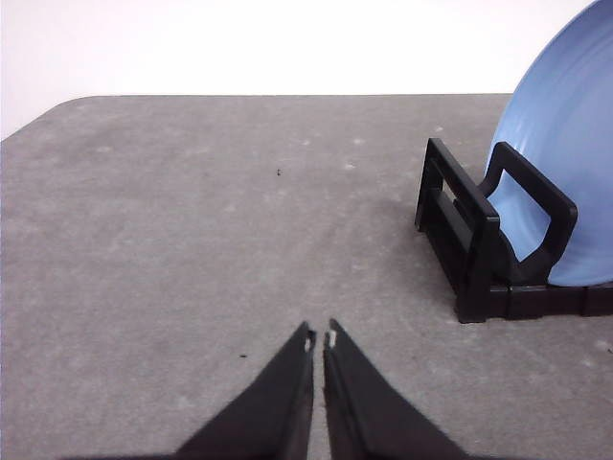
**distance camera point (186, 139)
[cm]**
54 cm

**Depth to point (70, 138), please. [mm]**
546 mm

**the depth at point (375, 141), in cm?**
53 cm

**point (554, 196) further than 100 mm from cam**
yes

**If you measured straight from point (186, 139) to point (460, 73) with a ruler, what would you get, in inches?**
17 in

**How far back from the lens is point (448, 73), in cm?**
68 cm

